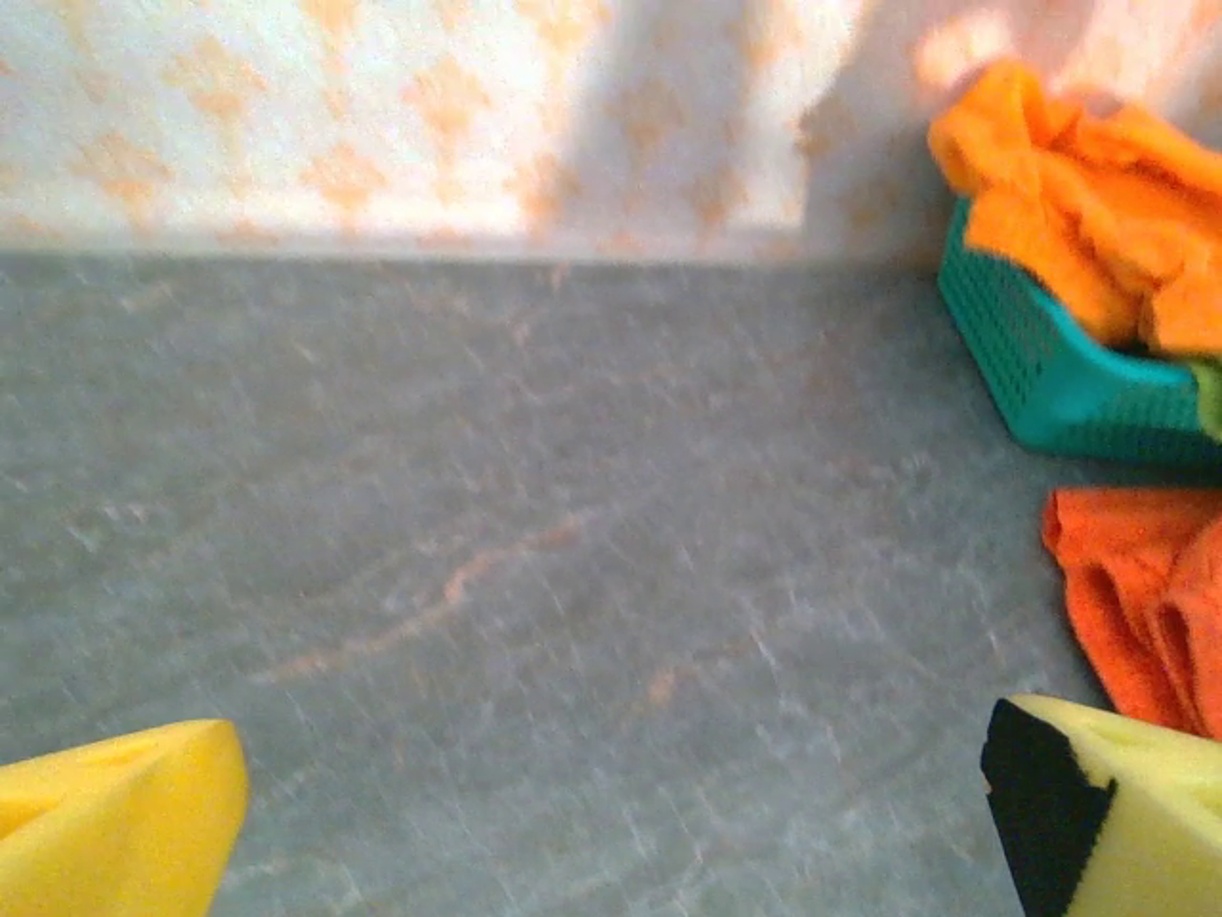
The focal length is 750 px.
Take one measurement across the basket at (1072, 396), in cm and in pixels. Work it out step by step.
Actual span ~ 22.4 cm
Opposite edges: (937, 279), (1182, 465)
Span in pixels = sqrt((1182 - 937)**2 + (465 - 279)**2) = 308 px
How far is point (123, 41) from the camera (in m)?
0.441
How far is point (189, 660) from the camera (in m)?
0.332
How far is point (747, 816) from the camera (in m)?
0.329
